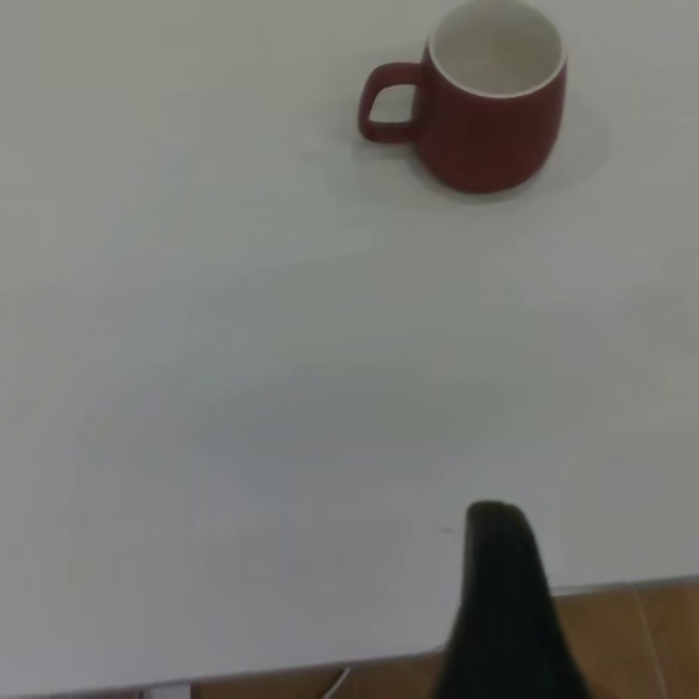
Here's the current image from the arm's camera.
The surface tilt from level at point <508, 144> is 89 degrees.
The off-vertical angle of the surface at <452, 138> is 1 degree.
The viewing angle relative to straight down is 28 degrees.
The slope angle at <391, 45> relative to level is 0 degrees.
